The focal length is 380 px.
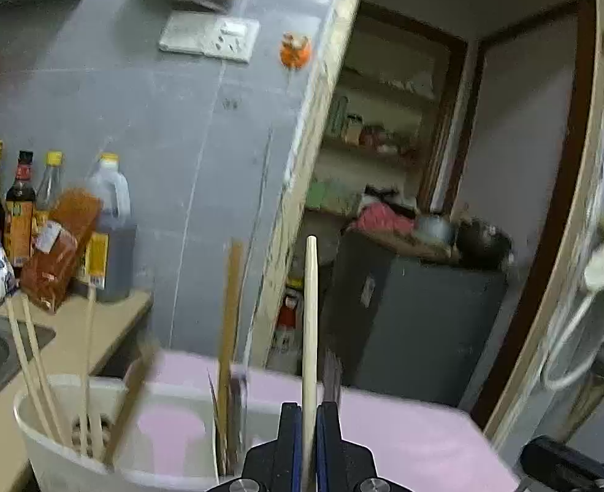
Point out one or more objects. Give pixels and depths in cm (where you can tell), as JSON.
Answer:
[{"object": "white utensil holder", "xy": [87, 468], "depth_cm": 13.8}, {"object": "pale wooden chopstick", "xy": [309, 321]}]

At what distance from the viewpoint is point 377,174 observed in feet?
6.663

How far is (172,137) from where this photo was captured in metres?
0.634

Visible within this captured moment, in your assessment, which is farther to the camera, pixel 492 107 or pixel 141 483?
pixel 492 107

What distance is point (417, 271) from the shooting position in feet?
3.643

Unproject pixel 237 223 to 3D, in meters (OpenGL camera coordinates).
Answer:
(-0.117, 0.043, -0.680)

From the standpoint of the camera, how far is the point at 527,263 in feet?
3.643

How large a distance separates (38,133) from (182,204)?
35.1cm

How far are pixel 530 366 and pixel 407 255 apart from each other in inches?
19.18

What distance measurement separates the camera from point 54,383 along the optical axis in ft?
0.594

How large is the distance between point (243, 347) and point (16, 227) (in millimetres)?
517

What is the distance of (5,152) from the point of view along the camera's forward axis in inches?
23.03

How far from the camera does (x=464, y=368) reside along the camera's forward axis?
4.012 ft

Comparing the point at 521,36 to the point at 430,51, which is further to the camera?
the point at 430,51

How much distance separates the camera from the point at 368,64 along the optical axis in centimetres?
190.1

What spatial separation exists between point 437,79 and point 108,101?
1.826m

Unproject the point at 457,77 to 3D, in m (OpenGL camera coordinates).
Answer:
(0.832, 0.964, -1.814)

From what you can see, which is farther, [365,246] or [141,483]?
[365,246]
